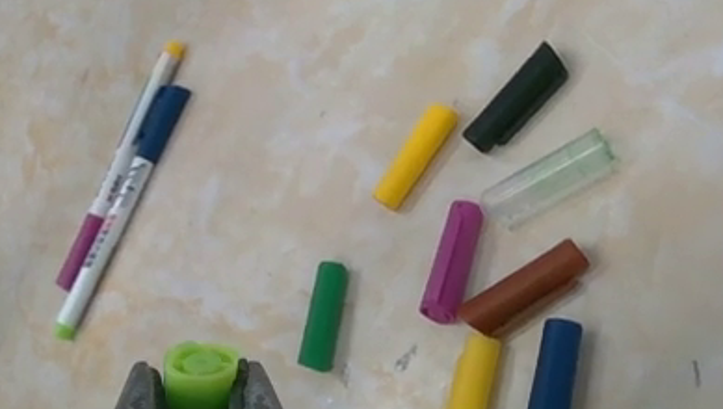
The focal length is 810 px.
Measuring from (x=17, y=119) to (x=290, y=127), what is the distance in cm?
23.6

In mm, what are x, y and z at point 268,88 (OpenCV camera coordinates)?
(-44, -53, 376)

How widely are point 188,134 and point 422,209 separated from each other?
0.145 meters

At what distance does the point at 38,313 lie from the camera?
16.17 inches

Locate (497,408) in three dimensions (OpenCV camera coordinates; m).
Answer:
(0.042, 0.065, 0.260)

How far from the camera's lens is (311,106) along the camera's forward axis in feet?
1.167

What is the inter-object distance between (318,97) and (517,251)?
4.80 inches

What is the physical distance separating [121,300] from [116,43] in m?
0.168

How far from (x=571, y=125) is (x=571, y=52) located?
2.8cm

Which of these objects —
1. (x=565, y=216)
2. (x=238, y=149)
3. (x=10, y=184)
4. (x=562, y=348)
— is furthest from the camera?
(x=10, y=184)

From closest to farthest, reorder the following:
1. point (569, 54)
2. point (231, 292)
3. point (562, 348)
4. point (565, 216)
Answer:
1. point (562, 348)
2. point (565, 216)
3. point (569, 54)
4. point (231, 292)

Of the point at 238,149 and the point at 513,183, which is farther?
the point at 238,149

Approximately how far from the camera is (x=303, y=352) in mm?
296

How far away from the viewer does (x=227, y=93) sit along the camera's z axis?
39.1 centimetres

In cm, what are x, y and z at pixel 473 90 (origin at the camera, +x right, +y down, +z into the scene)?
(4.0, -4.2, 31.3)

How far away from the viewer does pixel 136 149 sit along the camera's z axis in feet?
1.332

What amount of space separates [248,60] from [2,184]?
0.200 meters

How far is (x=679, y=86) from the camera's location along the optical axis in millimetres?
272

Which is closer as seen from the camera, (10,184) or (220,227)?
(220,227)

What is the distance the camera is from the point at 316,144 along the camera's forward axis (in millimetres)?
346

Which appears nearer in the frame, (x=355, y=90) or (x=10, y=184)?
(x=355, y=90)

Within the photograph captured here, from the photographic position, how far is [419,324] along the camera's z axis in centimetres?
28.6

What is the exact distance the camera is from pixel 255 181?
35.8cm
